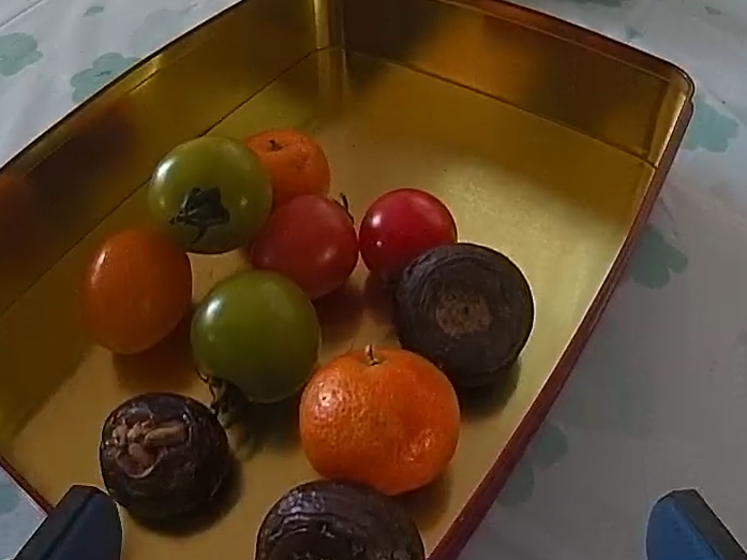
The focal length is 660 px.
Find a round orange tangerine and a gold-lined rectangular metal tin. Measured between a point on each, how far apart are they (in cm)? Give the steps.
Round orange tangerine: pixel (379, 421), depth ≈ 15.1 cm
Gold-lined rectangular metal tin: pixel (492, 67), depth ≈ 26.6 cm
Offset across the image ≈ 13.6 cm
Depth offset = 26.6 - 15.1 = 11.5 cm
Straight-line distance = sqrt(offset across the image^2 + depth offset^2) = sqrt(13.6^2 + 11.5^2) = 17.8 cm
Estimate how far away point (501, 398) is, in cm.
19.2
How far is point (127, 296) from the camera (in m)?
0.181
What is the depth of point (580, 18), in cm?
33.1
